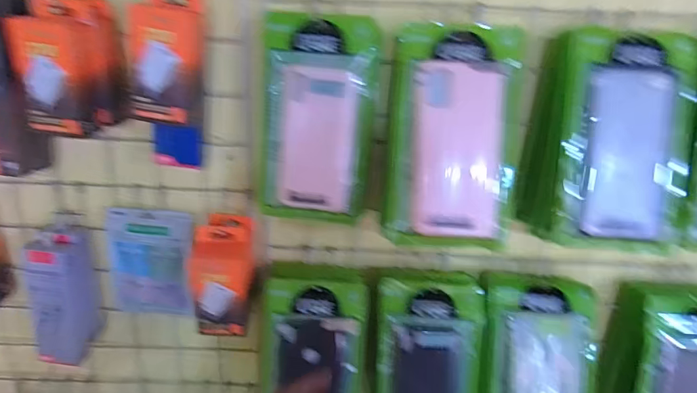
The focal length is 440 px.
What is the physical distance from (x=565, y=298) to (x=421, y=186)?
0.237m

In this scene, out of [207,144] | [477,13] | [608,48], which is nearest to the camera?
[608,48]

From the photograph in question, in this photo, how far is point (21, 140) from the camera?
1.503 feet

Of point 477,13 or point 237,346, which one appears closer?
point 477,13

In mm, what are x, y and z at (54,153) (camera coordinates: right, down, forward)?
(-337, -49, 509)

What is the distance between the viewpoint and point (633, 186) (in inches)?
16.76

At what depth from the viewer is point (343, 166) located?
1.512 feet

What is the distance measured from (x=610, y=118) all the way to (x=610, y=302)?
0.940 ft

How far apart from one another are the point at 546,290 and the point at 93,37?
0.550m

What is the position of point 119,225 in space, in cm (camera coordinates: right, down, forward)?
(-27.2, 3.4, 52.6)

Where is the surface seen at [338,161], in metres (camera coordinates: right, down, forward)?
(-0.011, -0.036, 0.461)

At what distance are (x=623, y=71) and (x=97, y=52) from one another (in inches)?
19.69

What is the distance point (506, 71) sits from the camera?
0.403 m

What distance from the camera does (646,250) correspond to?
1.404 ft

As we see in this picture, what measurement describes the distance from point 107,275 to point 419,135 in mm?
421

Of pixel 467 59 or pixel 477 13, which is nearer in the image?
pixel 467 59

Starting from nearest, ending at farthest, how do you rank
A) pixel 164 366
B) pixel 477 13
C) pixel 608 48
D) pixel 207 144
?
pixel 608 48 → pixel 477 13 → pixel 207 144 → pixel 164 366

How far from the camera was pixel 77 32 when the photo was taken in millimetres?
409

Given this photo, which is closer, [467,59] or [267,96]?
[467,59]

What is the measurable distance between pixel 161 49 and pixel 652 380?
2.100 feet

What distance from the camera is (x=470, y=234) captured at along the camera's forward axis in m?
0.413

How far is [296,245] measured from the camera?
0.548m

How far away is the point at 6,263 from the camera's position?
0.533 meters
